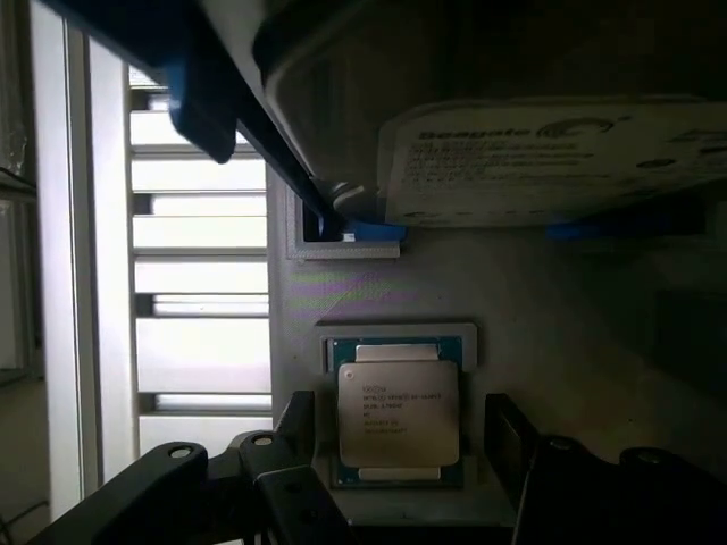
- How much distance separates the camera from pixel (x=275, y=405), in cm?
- 17.1 cm.
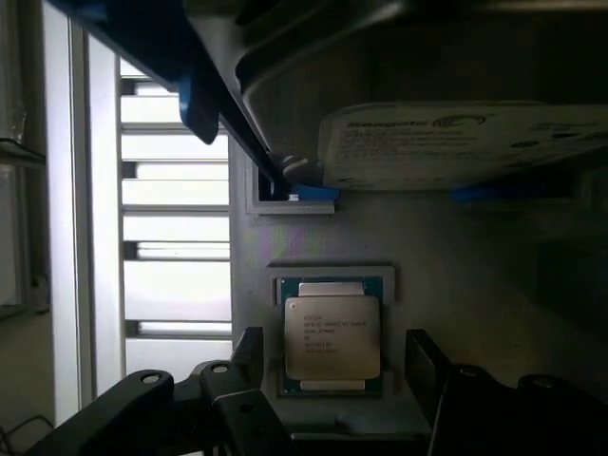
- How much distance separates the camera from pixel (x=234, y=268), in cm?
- 17.9 cm.
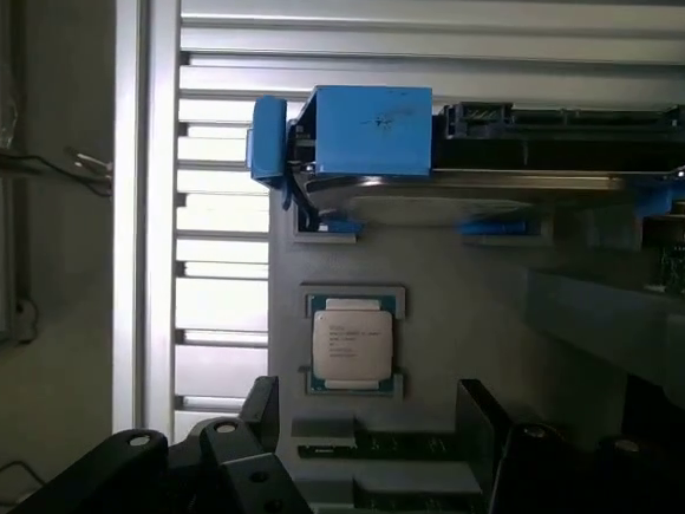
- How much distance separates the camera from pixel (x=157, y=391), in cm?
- 27.0 cm.
